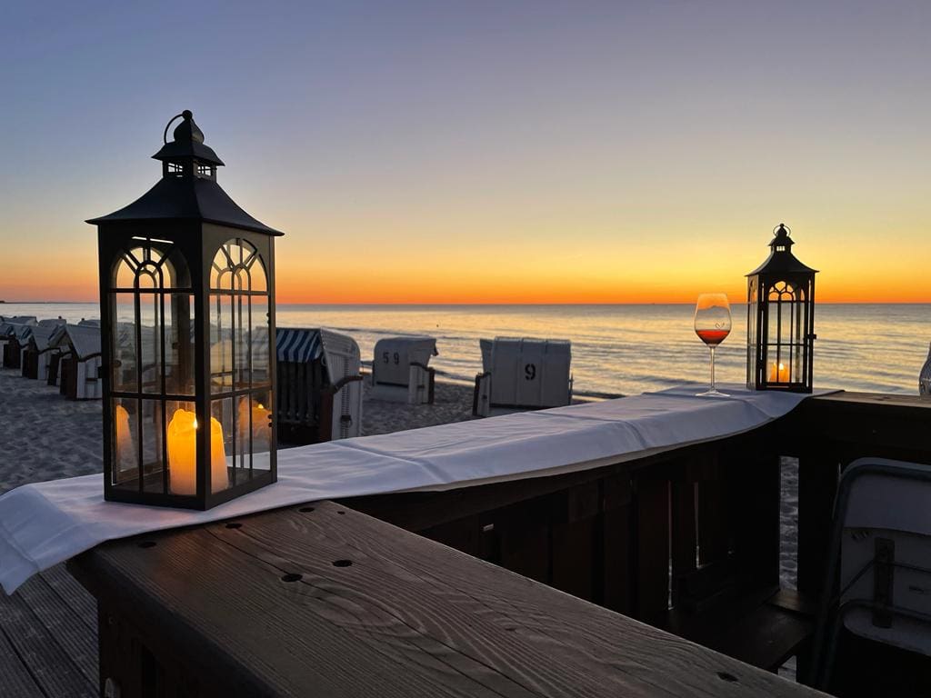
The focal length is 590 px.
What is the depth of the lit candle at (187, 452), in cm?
111.2
